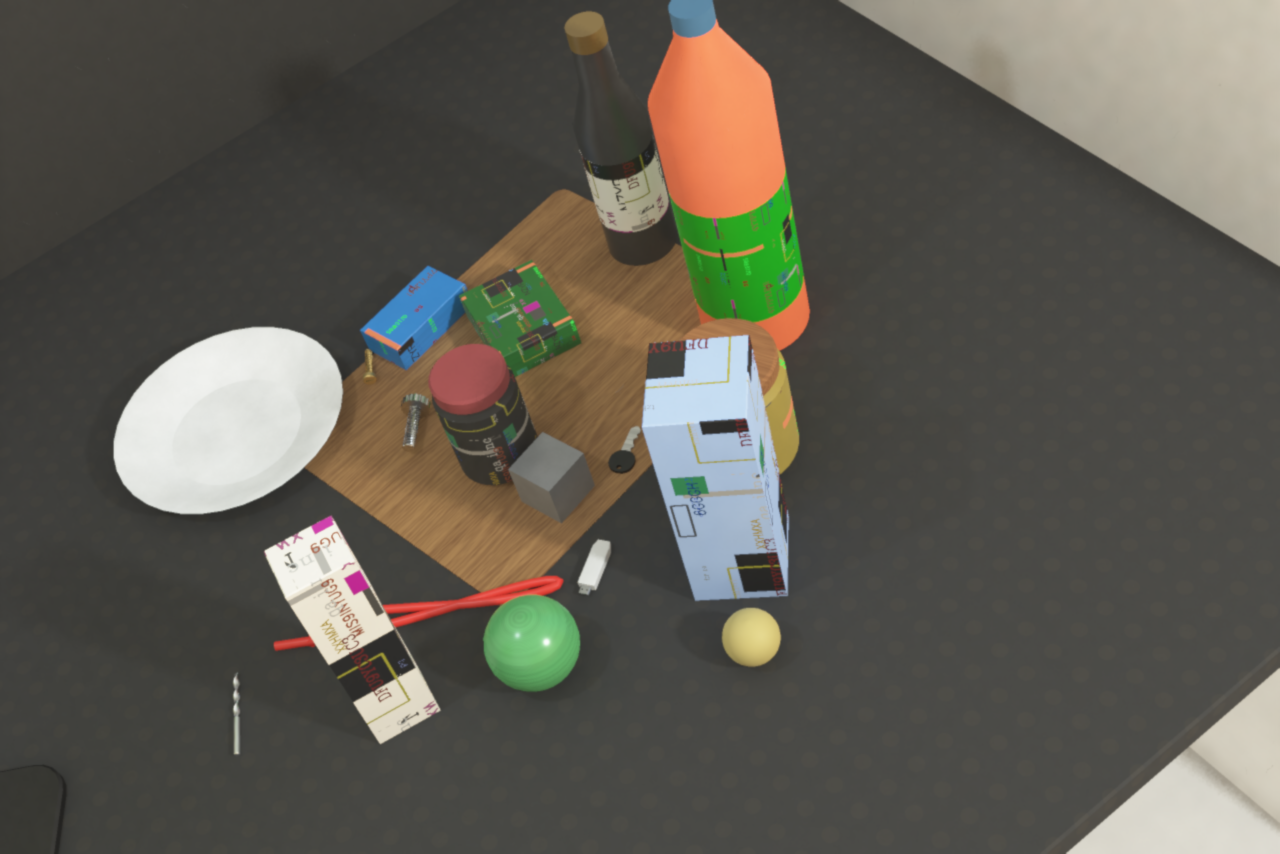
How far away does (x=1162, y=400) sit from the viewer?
48.42 inches

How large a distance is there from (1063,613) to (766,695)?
0.21 meters

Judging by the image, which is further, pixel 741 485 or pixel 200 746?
pixel 200 746

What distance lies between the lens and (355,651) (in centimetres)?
109.6

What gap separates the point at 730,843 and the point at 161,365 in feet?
2.17

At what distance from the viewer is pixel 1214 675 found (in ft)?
3.56

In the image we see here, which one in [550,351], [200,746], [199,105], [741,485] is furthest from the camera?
[199,105]

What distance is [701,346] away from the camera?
1.08 metres

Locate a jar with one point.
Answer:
(481, 411)

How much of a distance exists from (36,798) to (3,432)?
383 mm

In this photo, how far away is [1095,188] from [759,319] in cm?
31.3

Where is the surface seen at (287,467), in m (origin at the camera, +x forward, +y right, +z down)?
(1.335, -0.281, 0.032)

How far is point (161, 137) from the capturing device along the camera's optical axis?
5.225 ft

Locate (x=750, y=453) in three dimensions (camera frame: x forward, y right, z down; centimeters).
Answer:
(106.0, 7.0, 1.7)

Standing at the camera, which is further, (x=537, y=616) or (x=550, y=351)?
(x=550, y=351)

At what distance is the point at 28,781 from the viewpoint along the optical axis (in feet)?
3.94

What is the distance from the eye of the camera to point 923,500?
1215 mm

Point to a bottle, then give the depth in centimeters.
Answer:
(618, 150), 132.2 centimeters

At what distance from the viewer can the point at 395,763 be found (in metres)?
1.16
